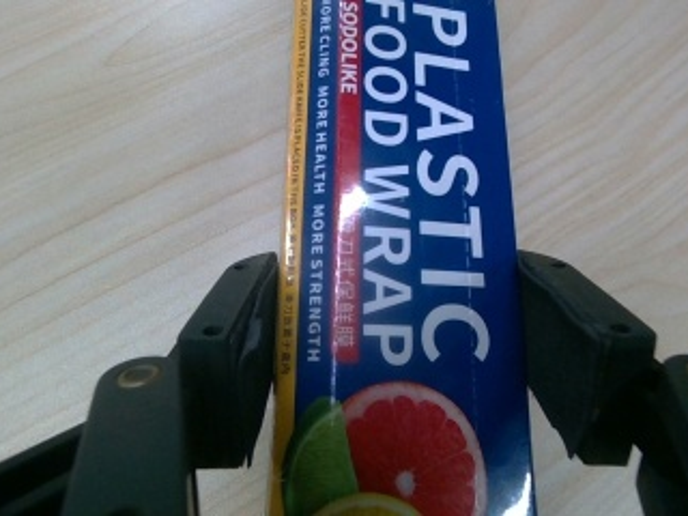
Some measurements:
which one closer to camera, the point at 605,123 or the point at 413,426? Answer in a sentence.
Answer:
Of the two, the point at 605,123 and the point at 413,426, the one nearest the camera is the point at 413,426.
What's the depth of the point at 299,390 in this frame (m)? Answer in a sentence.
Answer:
Relative to the camera, the point at 299,390 sits at a depth of 0.082m.
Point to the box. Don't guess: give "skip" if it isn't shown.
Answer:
411,267
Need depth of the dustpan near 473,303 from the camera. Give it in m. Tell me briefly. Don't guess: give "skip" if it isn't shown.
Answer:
skip
